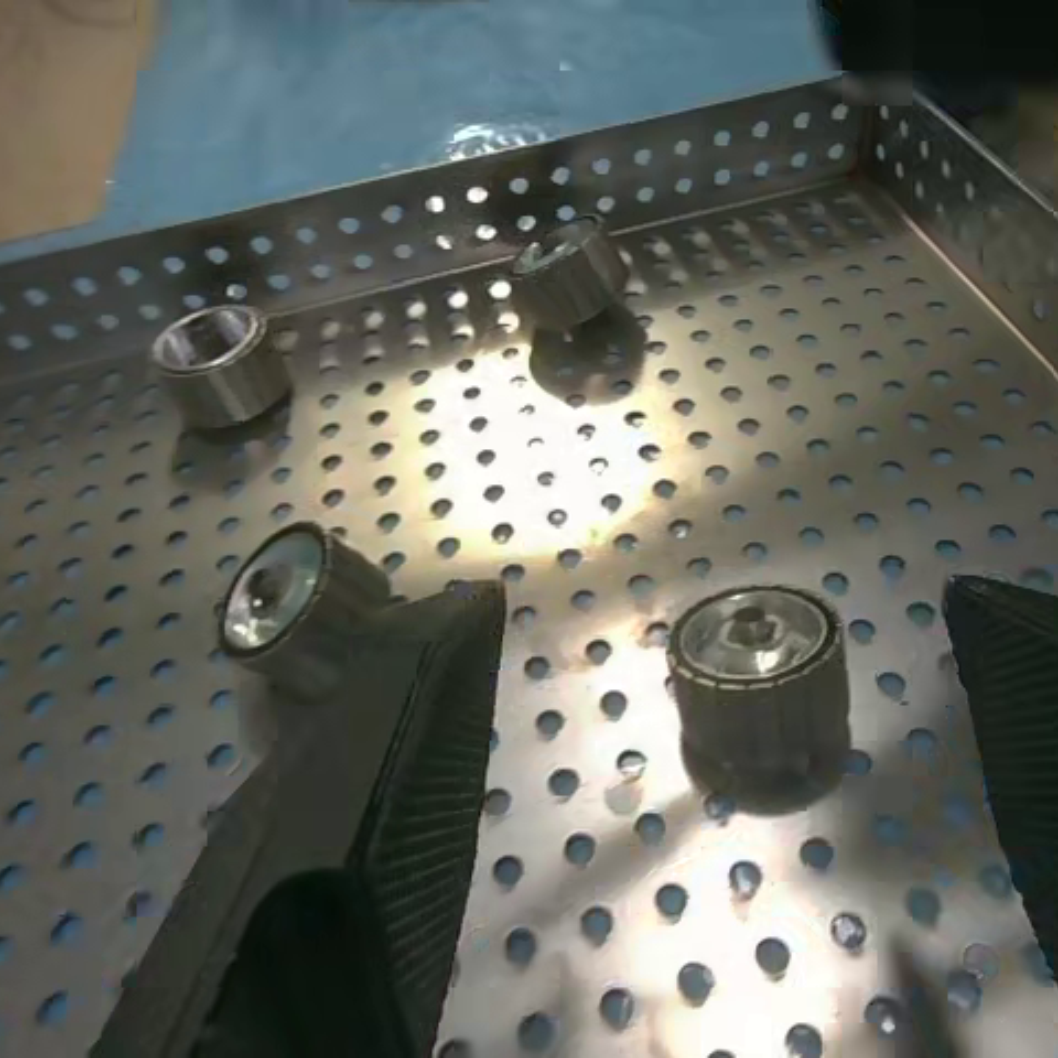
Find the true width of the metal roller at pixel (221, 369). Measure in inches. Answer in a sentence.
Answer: It measures about 1.4 in.
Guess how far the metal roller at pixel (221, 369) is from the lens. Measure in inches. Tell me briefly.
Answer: 10.1 in.
